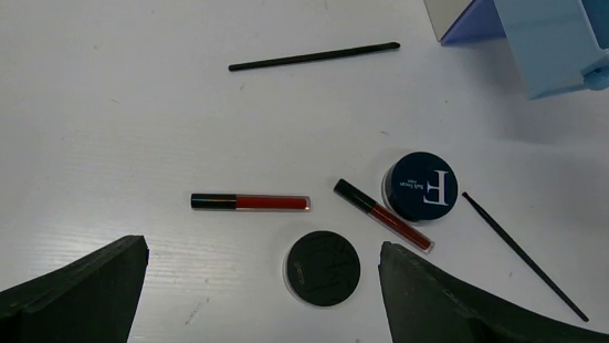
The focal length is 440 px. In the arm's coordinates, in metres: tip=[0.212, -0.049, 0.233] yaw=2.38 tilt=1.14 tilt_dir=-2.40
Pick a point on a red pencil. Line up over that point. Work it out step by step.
Red pencil: at (250, 201)
Spot straight below the gripper: (232, 288)
Offset right in the image ≈ 0.013 m
Offset up in the image ≈ 0.075 m
Image right, in the arm's axes = (cos(yaw), sin(yaw)) = (cos(2.38), sin(2.38)) = (-0.724, 0.690)
Image up, in the arm's axes = (-sin(yaw), cos(yaw)) = (-0.690, -0.724)
Move = offset right * image right + offset up * image up = 0.013 * (-0.724, 0.690) + 0.075 * (-0.690, -0.724) = (-0.061, -0.045) m
New position = tip + move = (0.212, -0.049) + (-0.061, -0.045) = (0.151, -0.094) m
Distance to move = sqrt((-0.061)^2 + (-0.045)^2) = 0.076 m
Lined up to begin with (within 0.02 m)? 0.076 >= 0.02, so no
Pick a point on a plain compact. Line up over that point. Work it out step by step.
Plain compact: at (324, 267)
Spot straight below the gripper: (232, 288)
Offset right in the image ≈ 0.073 m
Offset up in the image ≈ 0.017 m
Image right, in the arm's axes = (cos(yaw), sin(yaw)) = (cos(2.38), sin(2.38)) = (-0.724, 0.690)
Image up, in the arm's axes = (-sin(yaw), cos(yaw)) = (-0.690, -0.724)
Move = offset right * image right + offset up * image up = 0.073 * (-0.724, 0.690) + 0.017 * (-0.690, -0.724) = (-0.065, 0.038) m
New position = tip + move = (0.212, -0.049) + (-0.065, 0.038) = (0.147, -0.011) m
Distance to move = sqrt((-0.065)^2 + 0.038^2) = 0.075 m
Lined up to begin with (within 0.02 m)? 0.075 >= 0.02, so no
